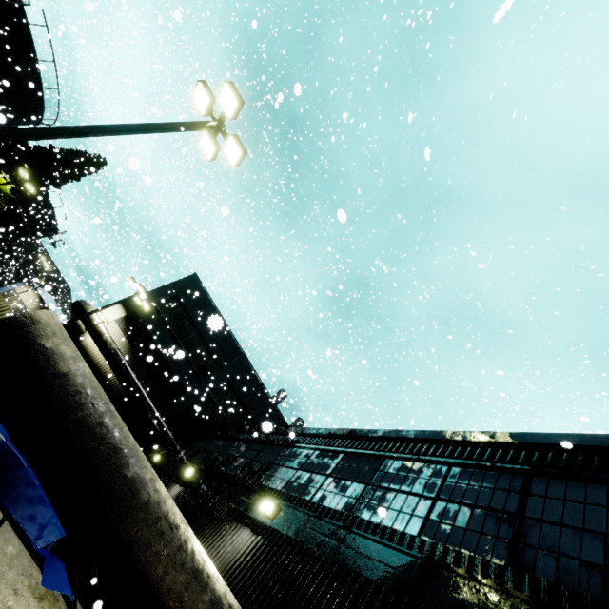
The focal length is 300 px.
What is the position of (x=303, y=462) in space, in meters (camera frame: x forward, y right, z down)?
(7.96, -0.04, 4.14)

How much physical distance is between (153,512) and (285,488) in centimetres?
394

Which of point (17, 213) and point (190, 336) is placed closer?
point (190, 336)

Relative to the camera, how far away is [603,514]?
3416mm

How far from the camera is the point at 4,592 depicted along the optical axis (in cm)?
436

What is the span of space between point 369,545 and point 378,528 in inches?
11.1

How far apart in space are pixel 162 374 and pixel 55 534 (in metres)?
16.9

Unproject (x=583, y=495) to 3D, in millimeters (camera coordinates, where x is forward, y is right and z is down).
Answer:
(3701, 3395, 2319)

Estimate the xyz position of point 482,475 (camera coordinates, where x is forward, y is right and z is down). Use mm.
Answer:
(4711, 2760, 2643)

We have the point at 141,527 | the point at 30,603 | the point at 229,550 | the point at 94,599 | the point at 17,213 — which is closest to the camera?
the point at 141,527

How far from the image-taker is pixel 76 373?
4.12 metres

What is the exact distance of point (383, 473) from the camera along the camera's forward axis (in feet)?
19.5

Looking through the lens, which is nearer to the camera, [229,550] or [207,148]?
[229,550]

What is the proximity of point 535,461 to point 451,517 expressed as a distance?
1422 millimetres

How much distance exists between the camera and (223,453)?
11.9 meters

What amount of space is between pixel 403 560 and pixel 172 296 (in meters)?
23.9

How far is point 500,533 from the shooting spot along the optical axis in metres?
3.81

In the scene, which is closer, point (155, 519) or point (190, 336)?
point (155, 519)

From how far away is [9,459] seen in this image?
19.5ft

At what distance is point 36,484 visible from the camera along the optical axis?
6191 mm

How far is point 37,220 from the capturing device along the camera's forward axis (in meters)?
36.8

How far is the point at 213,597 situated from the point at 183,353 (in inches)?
143

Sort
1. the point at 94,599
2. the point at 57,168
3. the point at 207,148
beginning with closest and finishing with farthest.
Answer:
the point at 94,599
the point at 207,148
the point at 57,168
